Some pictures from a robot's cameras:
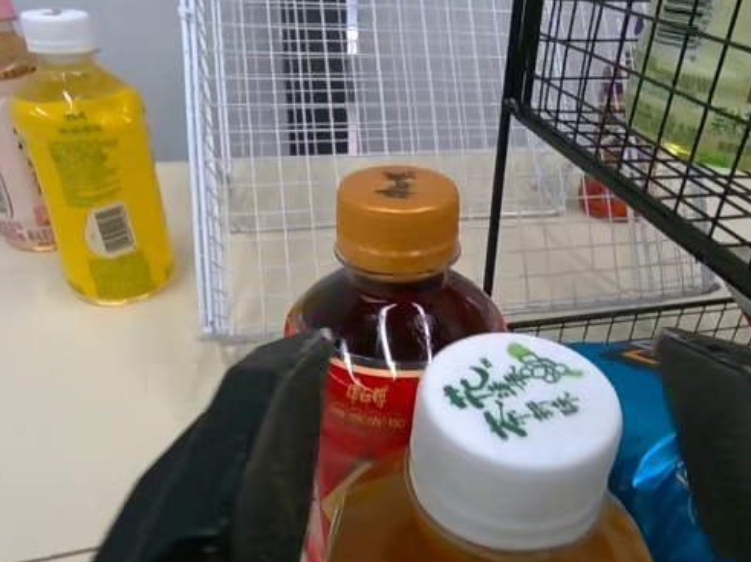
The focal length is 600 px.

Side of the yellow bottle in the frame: left.
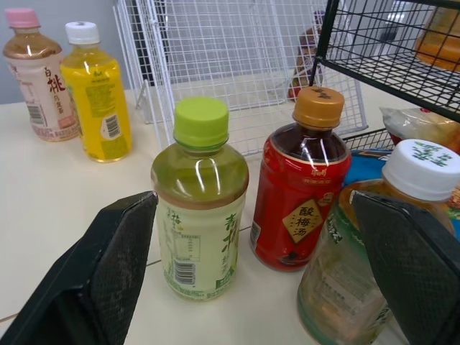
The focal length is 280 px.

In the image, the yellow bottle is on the left.
